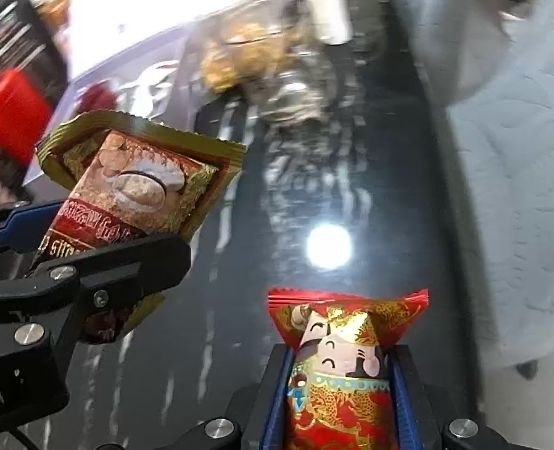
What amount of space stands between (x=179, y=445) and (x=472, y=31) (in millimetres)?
2007

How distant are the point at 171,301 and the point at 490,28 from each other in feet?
6.364

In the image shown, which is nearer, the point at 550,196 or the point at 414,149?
the point at 414,149

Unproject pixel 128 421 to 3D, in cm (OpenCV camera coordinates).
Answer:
(-12.6, 15.2, 26.0)

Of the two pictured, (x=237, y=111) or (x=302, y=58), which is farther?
(x=237, y=111)

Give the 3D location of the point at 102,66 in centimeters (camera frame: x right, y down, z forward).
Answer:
(-28.0, -24.7, 51.6)

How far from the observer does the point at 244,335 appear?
0.879ft

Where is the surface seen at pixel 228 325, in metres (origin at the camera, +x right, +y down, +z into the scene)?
(-0.038, 0.074, 0.277)

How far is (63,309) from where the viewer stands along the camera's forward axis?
0.083 meters

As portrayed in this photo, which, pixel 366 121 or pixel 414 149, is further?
pixel 366 121

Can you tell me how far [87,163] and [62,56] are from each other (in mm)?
582

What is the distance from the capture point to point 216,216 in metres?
0.337

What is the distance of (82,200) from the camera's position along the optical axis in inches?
4.50

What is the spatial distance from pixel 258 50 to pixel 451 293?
0.789 ft

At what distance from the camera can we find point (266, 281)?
28.6 cm

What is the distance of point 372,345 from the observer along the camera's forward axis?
0.093m

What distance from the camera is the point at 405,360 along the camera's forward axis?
96 mm

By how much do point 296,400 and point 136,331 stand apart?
0.250 m

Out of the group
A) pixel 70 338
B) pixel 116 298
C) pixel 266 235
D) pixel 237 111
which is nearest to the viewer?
pixel 70 338

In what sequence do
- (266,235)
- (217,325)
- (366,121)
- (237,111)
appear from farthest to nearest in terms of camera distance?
1. (237,111)
2. (366,121)
3. (266,235)
4. (217,325)

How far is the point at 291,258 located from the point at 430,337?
0.389 ft

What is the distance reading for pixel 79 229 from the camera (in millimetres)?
111

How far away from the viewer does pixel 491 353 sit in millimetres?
431
